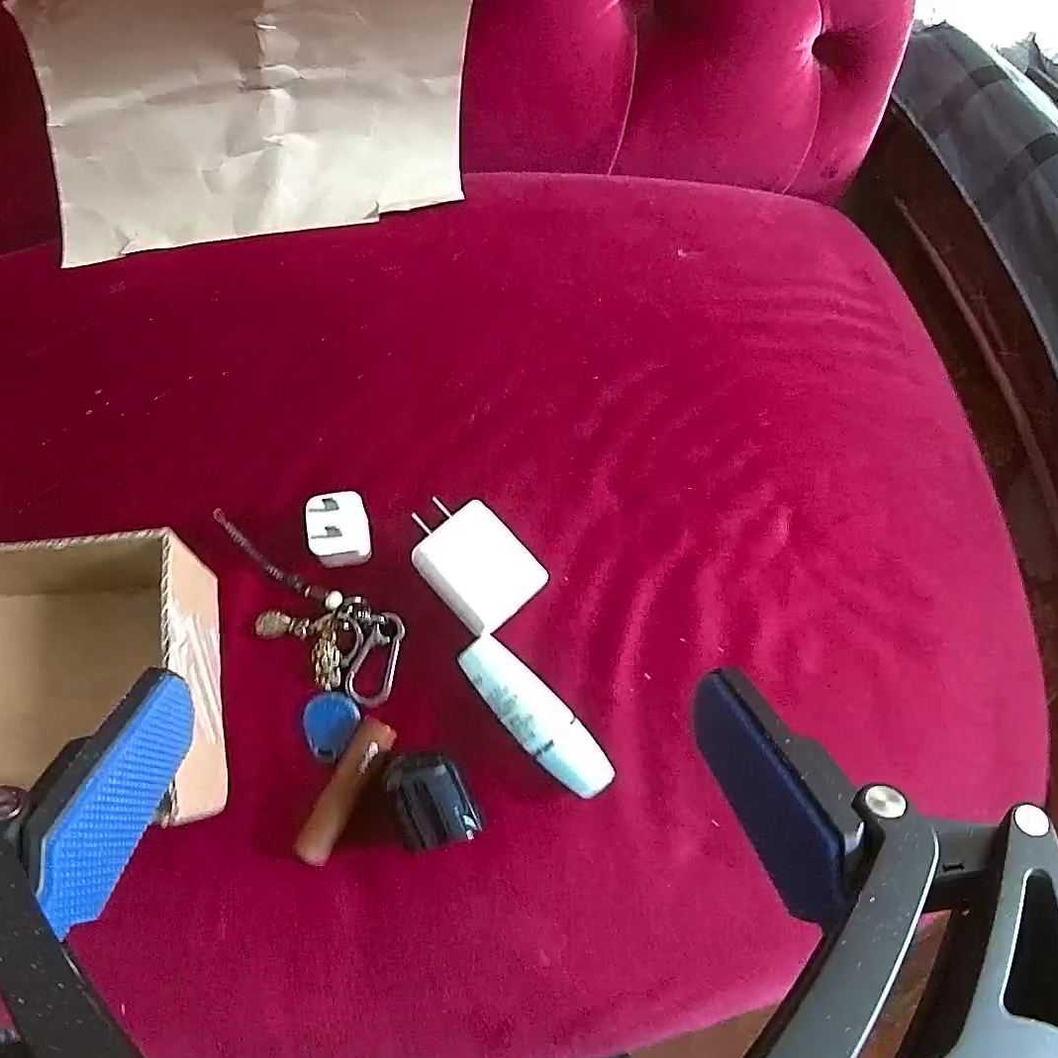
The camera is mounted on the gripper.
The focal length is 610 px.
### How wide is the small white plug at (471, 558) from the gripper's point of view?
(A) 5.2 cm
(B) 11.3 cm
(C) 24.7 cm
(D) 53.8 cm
A

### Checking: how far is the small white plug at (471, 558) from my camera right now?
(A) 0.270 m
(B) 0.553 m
A

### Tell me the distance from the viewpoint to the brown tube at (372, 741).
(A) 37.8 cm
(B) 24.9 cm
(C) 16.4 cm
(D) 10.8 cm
B

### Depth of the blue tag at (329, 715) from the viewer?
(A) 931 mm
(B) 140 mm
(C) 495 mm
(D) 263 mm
D

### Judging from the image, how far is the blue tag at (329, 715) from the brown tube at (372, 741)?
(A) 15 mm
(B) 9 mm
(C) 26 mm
C

